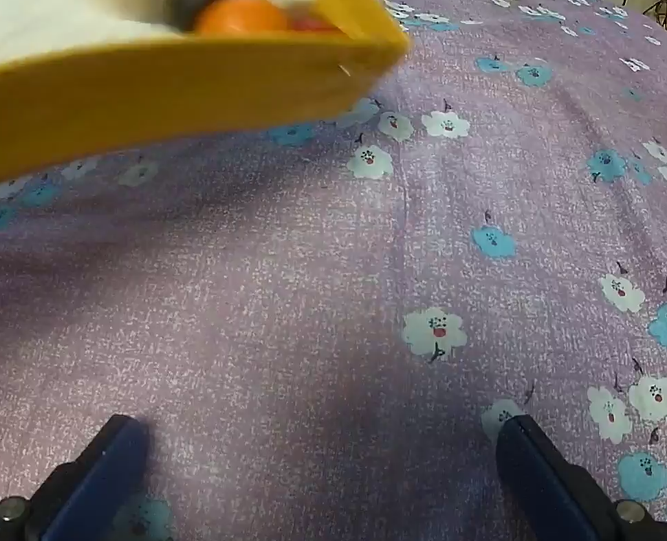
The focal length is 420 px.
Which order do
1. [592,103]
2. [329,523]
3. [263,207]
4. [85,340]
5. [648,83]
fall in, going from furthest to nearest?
1. [648,83]
2. [592,103]
3. [263,207]
4. [85,340]
5. [329,523]

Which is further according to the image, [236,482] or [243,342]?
[243,342]

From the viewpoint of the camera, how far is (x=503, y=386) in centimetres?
11.8

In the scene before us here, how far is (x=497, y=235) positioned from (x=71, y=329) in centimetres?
16.0

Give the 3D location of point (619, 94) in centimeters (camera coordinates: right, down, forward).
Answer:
(22.0, -13.9, 24.9)

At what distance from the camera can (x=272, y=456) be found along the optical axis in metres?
0.105

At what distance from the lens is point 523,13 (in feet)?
1.112

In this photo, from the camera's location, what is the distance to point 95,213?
0.518 feet

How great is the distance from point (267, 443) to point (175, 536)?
0.037m

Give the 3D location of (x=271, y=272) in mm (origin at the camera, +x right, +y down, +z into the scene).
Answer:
(-21, 1, 141)

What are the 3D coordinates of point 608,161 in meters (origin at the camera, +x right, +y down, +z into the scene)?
(0.150, -0.061, 0.190)

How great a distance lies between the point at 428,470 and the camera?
103mm

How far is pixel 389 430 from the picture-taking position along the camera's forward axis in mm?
110

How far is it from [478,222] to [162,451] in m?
0.136

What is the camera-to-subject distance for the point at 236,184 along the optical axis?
0.548 ft

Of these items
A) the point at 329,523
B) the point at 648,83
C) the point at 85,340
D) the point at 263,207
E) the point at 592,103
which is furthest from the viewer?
the point at 648,83

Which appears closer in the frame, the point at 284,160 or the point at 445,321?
the point at 445,321

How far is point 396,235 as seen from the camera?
0.498ft

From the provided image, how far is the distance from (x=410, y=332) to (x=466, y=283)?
29 mm

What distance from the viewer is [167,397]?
11.3 cm

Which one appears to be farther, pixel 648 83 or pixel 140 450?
pixel 648 83

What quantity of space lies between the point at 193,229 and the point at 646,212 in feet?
0.698

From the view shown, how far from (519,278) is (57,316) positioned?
167 millimetres
